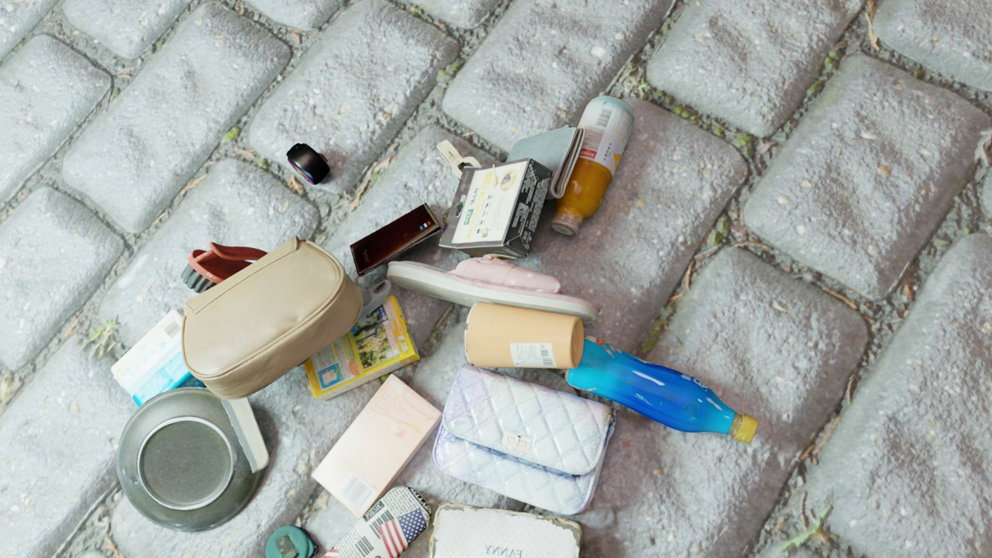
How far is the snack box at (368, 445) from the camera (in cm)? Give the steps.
Endpoints: (418, 393), (335, 498)
True size ≈ 16.4 cm
Apparent size = √((418 - 335)² + (498 - 393)²) = 134 px
Focal length ≈ 710 px
Depth = focal length × true size / apparent size = 710 × 16.4 / 134 = 86.9 cm
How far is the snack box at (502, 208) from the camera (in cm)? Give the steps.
Endpoints: (513, 161), (481, 256)
True size ≈ 12.2 cm
Apparent size = √((513 - 481)² + (256 - 161)²) = 100 px
Depth = focal length × true size / apparent size = 710 × 12.2 / 100 = 86.6 cm
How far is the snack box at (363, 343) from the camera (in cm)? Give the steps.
Endpoints: (305, 371), (408, 327)
True size ≈ 14.3 cm
Apparent size = √((408 - 305)² + (371 - 327)²) = 112 px
Depth = focal length × true size / apparent size = 710 × 14.3 / 112 = 90.7 cm
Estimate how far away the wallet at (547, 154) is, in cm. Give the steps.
Endpoints: (576, 127), (548, 198)
True size ≈ 9.9 cm
Apparent size = √((576 - 548)² + (198 - 127)²) = 76 px
Depth = focal length × true size / apparent size = 710 × 9.9 / 76 = 92.5 cm
